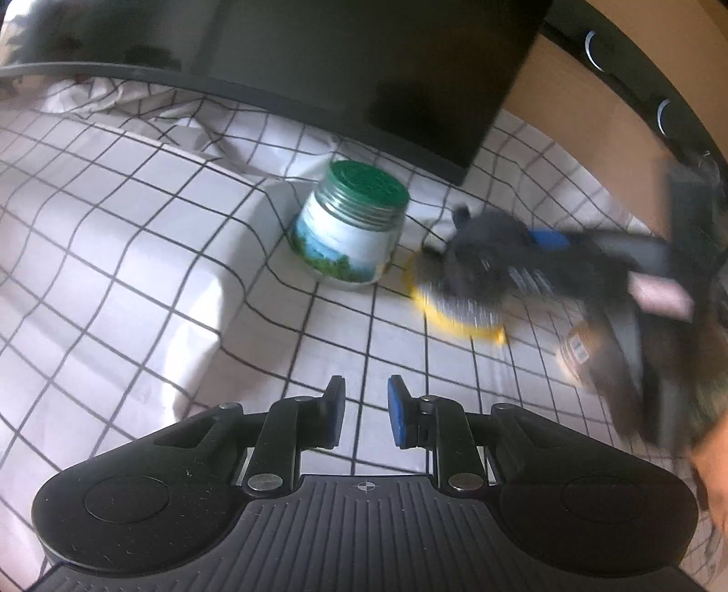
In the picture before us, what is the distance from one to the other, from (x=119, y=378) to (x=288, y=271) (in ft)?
0.47

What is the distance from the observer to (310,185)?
29.7 cm

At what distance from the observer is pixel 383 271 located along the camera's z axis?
0.851 ft

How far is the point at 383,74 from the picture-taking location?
0.24m

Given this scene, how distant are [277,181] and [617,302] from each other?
0.829 feet

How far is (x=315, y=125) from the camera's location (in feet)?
0.92

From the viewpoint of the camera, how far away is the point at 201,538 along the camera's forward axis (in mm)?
42

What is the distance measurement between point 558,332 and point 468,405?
0.21 metres

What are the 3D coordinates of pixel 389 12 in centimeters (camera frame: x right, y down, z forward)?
(1.8, -24.1, 21.0)

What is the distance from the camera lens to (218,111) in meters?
0.33

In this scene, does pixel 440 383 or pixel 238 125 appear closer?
pixel 440 383

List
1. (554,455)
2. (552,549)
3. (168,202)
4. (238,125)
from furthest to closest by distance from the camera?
(238,125)
(168,202)
(554,455)
(552,549)

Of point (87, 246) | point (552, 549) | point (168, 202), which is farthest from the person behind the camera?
point (168, 202)

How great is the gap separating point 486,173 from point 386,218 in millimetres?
225

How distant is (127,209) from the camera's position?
0.591 ft

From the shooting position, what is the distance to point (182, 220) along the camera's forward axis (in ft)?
0.63

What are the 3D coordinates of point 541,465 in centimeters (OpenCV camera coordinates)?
(3.7, 3.5, 6.0)

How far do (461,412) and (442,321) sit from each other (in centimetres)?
19.3

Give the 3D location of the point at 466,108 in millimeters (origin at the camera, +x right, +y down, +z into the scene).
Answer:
(85, -167, 255)

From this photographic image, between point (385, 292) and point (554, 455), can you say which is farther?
point (385, 292)

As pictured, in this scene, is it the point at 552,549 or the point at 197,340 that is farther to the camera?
the point at 197,340

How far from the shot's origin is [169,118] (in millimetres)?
300

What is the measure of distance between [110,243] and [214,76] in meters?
0.20
